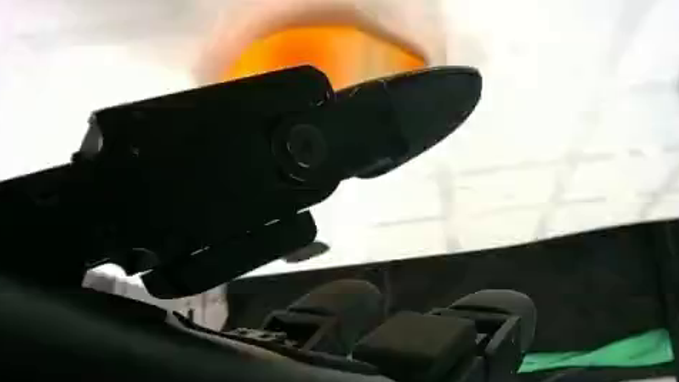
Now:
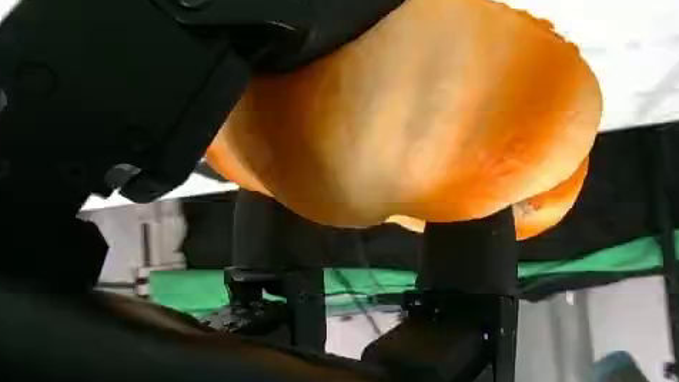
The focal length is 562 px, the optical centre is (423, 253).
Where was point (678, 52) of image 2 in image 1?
[673, 156]
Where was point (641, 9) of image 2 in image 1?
[642, 123]
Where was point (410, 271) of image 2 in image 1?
hidden
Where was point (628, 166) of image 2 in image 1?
[638, 264]
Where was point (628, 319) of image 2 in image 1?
out of view
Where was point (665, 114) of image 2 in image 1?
[667, 211]
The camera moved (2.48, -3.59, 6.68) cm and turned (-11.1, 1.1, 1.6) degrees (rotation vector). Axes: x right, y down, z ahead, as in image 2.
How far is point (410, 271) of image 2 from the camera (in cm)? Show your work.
Match in image 1: hidden, so can't triangulate
Depth by eye: about 83.8 cm
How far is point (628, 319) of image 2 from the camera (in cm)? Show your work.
Match in image 1: out of view, so can't triangulate
Depth by eye: about 159.8 cm
